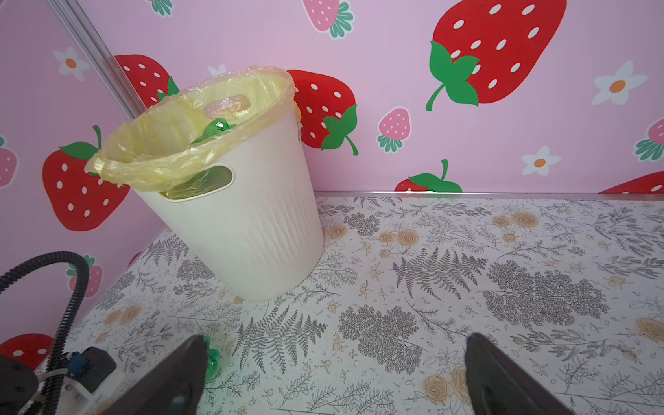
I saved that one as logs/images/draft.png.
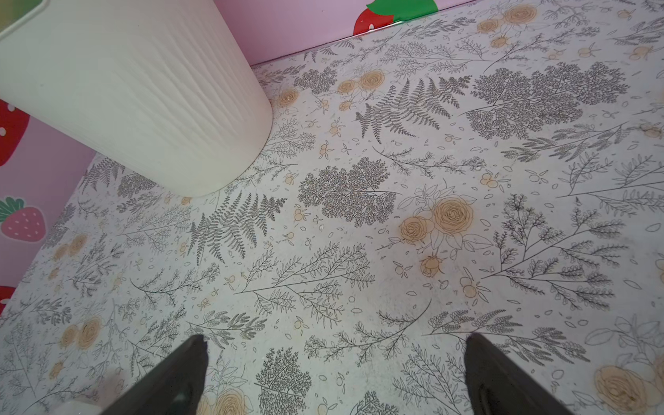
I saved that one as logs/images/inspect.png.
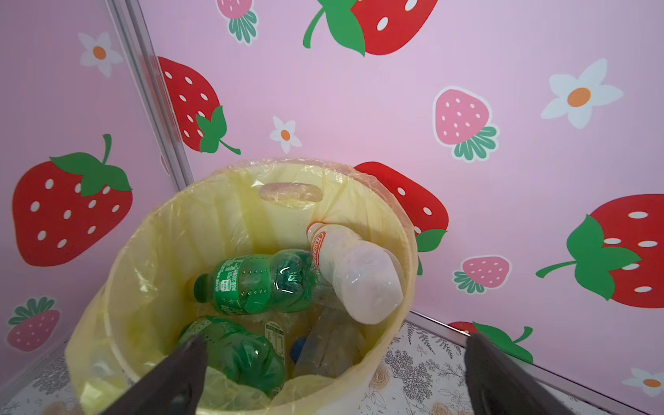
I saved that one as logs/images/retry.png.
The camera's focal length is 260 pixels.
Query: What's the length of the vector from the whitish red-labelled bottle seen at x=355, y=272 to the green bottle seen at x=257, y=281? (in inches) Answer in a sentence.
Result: Measured point to point, the whitish red-labelled bottle seen at x=355, y=272 and the green bottle seen at x=257, y=281 are 5.1 inches apart.
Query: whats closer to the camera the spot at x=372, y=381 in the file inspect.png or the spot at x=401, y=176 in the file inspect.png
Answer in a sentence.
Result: Comparing how far the spot at x=372, y=381 in the file inspect.png and the spot at x=401, y=176 in the file inspect.png are from the camera, the nearer is the spot at x=372, y=381 in the file inspect.png.
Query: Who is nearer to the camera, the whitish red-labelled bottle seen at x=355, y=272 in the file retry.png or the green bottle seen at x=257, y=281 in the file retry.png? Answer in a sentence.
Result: Of the whitish red-labelled bottle seen at x=355, y=272 in the file retry.png and the green bottle seen at x=257, y=281 in the file retry.png, the camera is closer to the whitish red-labelled bottle.
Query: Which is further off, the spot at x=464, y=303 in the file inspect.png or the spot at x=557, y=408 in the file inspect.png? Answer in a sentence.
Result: In terms of distance to the camera, between the spot at x=464, y=303 in the file inspect.png and the spot at x=557, y=408 in the file inspect.png the larger belongs to the spot at x=464, y=303 in the file inspect.png.
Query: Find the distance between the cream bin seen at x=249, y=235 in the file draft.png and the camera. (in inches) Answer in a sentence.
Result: The distance between the lens and the cream bin seen at x=249, y=235 in the file draft.png is 15.1 inches.
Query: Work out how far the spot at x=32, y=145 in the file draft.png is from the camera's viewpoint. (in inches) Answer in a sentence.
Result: The image puts the spot at x=32, y=145 in the file draft.png at a depth of 20.8 inches.
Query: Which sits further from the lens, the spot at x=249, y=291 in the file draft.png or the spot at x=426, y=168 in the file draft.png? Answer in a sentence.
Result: In terms of distance to the camera, between the spot at x=426, y=168 in the file draft.png and the spot at x=249, y=291 in the file draft.png the larger belongs to the spot at x=426, y=168 in the file draft.png.
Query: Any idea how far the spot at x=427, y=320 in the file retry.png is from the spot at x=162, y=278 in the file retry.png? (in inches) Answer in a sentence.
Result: The 3D distance between the spot at x=427, y=320 in the file retry.png and the spot at x=162, y=278 in the file retry.png comes to 18.4 inches.
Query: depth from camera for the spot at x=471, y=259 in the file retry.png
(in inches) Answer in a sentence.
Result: The spot at x=471, y=259 in the file retry.png sits 17.0 inches from the camera.
